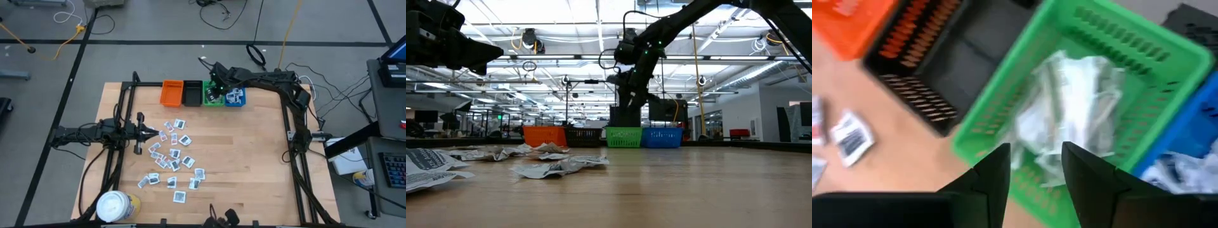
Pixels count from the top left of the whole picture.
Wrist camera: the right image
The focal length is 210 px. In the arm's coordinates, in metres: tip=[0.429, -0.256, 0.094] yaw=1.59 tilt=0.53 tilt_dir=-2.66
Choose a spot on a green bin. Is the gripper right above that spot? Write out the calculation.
Green bin: pixel (1167, 63)
Where the gripper would land: (1047, 146)
Error right in the picture ≈ 0.087 m
Error up in the picture ≈ 0.059 m
Picture right, in the arm's axes = (cos(yaw), sin(yaw)) = (cos(1.59), sin(1.59)) = (-0.019, 1.000)
Picture up, in the arm's axes = (-sin(yaw), cos(yaw)) = (-1.000, -0.019)
Move = error right · picture right + error up · picture up = 0.087 · (-0.019, 1.000) + 0.059 · (-1.000, -0.019) = (-0.061, 0.086) m
Target = tip + move = (0.429, -0.256) + (-0.061, 0.086) = (0.368, -0.170) m
Length of the move = √((-0.061)² + 0.086²) = 0.105 m
Lined up (within 0.02 m)? 0.105 ≥ 0.02, so no
